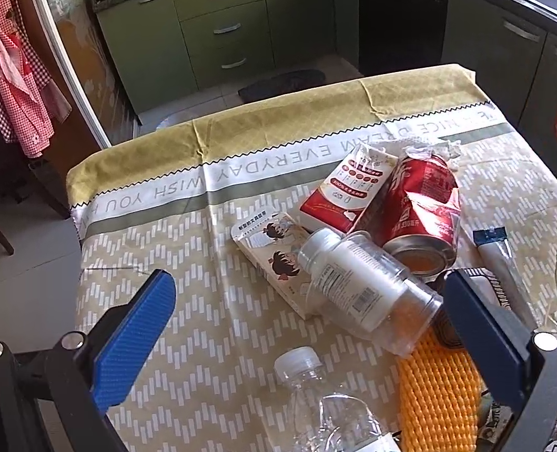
For this image, determine the depth of the point at x=471, y=19.
a) 0.099 meters
b) 0.736 meters
c) 0.193 meters
d) 0.376 meters
Answer: b
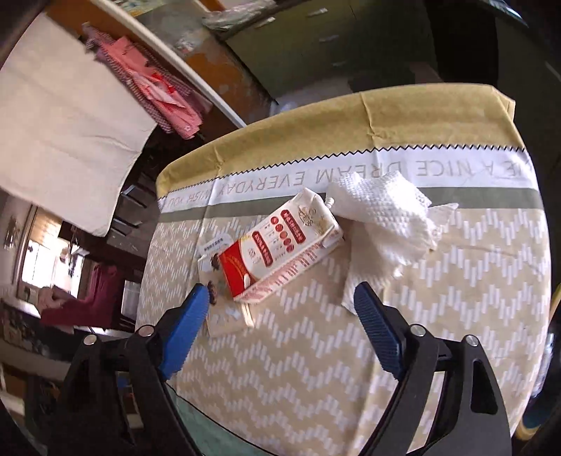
For this image, determine the depth of the point at x=423, y=208.
a) 0.288 meters
b) 0.156 meters
c) 0.532 meters
d) 0.983 meters
Answer: b
